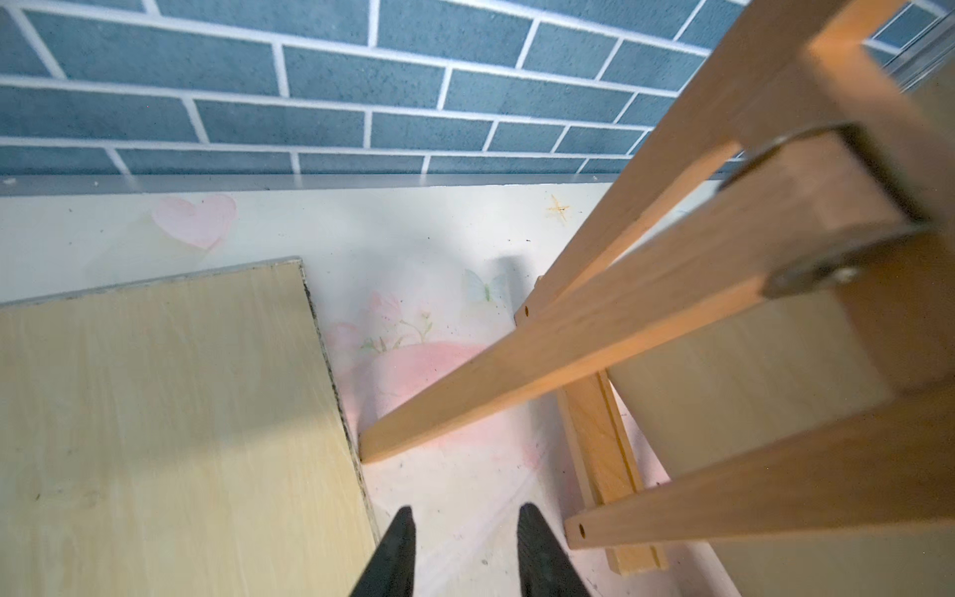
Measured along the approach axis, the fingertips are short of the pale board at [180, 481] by 2.5 inches.
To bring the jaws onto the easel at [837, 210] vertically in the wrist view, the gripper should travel 3.1 inches up.
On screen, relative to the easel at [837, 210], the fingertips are lower.
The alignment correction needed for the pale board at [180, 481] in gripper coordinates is 6.1 inches left and 2.6 inches down.
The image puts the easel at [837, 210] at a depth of 2.2 inches.
